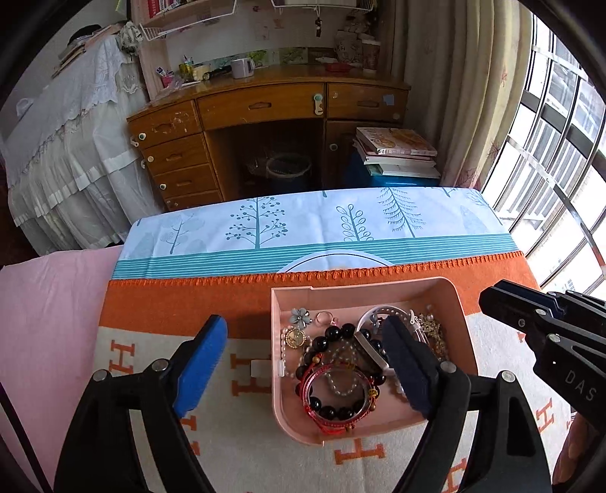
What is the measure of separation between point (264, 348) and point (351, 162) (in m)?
0.840

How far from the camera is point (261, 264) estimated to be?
0.275 m

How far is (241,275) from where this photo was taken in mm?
264

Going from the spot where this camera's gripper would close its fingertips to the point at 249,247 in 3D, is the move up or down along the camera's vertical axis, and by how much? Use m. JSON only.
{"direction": "up", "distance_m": 0.048}

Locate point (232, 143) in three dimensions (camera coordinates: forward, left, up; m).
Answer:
(1.065, 0.356, 0.588)

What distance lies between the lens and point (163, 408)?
5.2 centimetres

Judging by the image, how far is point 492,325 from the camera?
20.5 centimetres

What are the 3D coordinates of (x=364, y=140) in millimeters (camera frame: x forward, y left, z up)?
(683, -210, 387)

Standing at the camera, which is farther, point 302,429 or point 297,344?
point 297,344

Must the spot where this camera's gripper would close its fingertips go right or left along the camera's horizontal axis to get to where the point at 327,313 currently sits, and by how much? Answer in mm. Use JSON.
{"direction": "right", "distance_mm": 26}

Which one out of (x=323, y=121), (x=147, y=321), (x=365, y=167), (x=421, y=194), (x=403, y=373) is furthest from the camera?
(x=323, y=121)

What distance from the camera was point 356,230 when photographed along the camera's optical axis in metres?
0.302

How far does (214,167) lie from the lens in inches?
37.39

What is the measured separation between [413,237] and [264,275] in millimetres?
201

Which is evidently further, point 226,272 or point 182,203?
point 182,203

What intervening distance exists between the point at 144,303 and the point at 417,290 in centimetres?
31.9

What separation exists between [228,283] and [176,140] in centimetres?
88.0

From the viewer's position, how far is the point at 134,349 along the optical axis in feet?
0.685

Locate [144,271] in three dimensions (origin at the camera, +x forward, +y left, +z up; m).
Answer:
(0.275, 0.222, -0.020)

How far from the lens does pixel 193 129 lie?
30.55 inches

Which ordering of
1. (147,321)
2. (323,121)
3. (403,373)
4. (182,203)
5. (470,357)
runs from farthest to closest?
(182,203) → (323,121) → (147,321) → (470,357) → (403,373)

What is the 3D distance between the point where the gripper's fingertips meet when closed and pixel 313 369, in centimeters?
8.6

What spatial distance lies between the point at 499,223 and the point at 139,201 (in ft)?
4.528

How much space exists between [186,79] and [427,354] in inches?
55.50

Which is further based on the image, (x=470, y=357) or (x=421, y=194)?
(x=421, y=194)

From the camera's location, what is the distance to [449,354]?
0.608 ft

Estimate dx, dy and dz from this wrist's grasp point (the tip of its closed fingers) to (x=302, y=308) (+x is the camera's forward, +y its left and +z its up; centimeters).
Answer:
(8.8, -0.1, -1.4)
